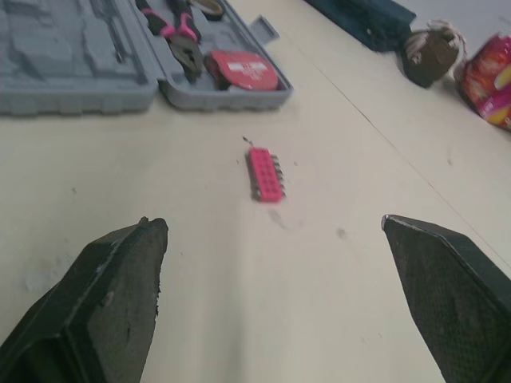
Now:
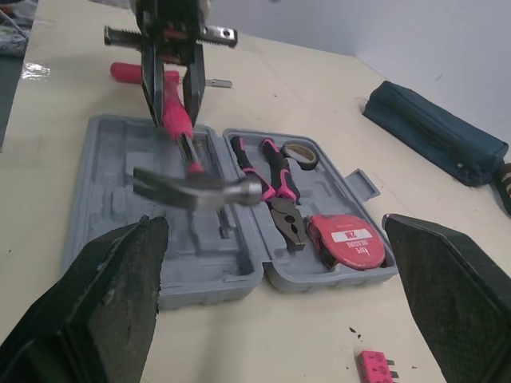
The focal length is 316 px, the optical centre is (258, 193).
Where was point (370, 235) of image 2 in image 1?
[265, 67]
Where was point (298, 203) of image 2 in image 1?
[199, 43]
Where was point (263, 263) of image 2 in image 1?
[159, 80]
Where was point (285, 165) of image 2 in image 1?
[187, 11]
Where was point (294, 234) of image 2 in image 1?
[191, 62]
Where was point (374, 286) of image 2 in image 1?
[269, 112]
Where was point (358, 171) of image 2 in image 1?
[260, 17]
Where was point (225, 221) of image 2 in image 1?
[122, 50]
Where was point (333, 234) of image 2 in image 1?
[229, 64]
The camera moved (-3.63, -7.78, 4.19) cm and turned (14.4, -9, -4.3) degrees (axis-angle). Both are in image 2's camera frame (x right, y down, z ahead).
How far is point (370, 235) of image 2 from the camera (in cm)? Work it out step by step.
Match in image 1: (265, 67)
Lens distortion: small
Without the rotation = (265, 67) rotated by (-14.4, 9, 4.3) degrees = (320, 154)
Disparity in y = 154 − 235 = -81 px
Pixels from centre = 154 − 193 = -39 px
Depth = (focal length × move down − pixels from centre × move ahead) ÷ disparity = (316 × (-7.78) − (-39) × 4.19) ÷ (-81) = (-2458.48 − (-163.41)) ÷ (-81) = -2295.07 ÷ (-81) = 28.3 cm
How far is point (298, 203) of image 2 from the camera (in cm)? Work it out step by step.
Match in image 1: (199, 43)
Lens distortion: small
Without the rotation = (199, 43) rotated by (-14.4, 9, 4.3) degrees = (260, 131)
Disparity in y = 131 − 203 = -72 px
Pixels from centre = 131 − 193 = -62 px
Depth = (focal length × move down − pixels from centre × move ahead) ÷ disparity = (316 × (-7.78) − (-62) × 4.19) ÷ (-72) = (-2458.48 − (-259.78)) ÷ (-72) = -2198.7 ÷ (-72) = 30.5 cm
